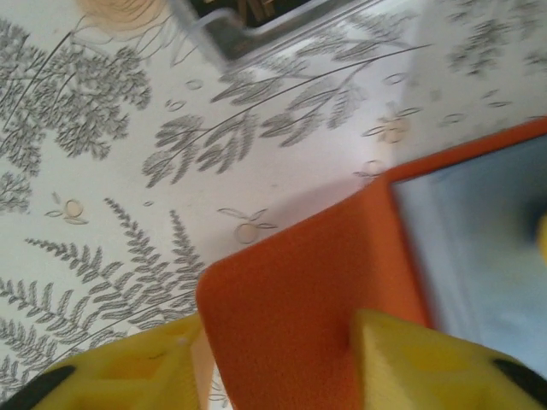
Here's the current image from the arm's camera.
the spot at pixel [138, 53] distance to camera (centimeters)	12.2
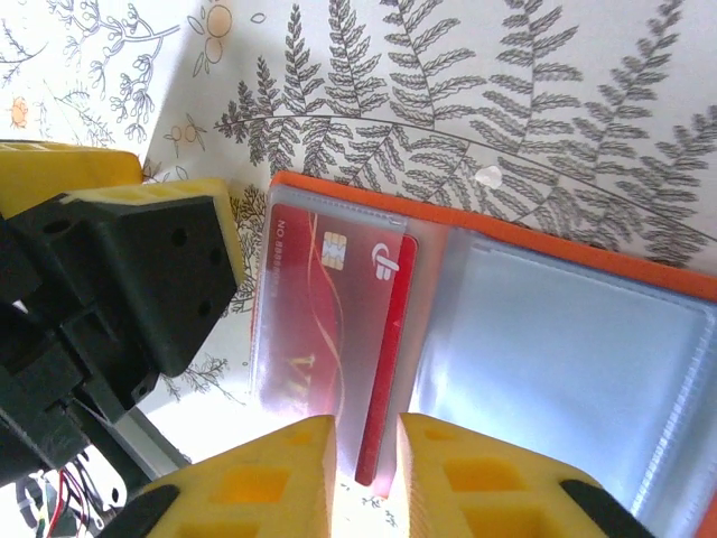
the spot at pixel [681, 185] distance to camera (centimeters)	9.8
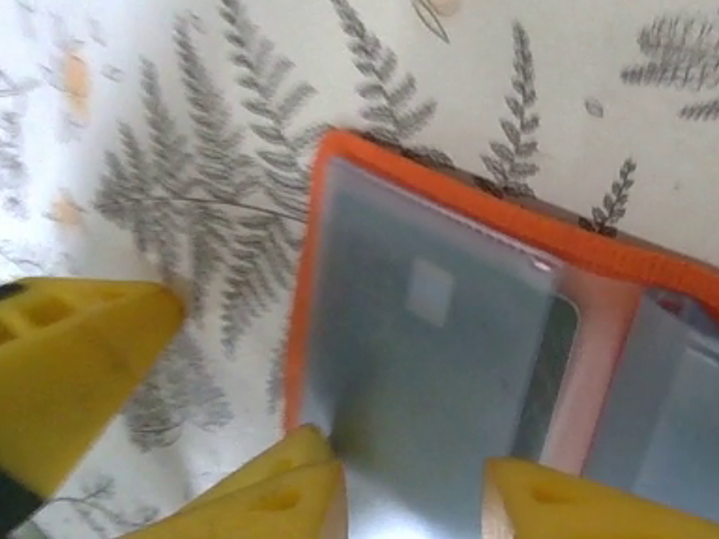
the spot at pixel [216, 58] distance to camera (centimeters)	16.4
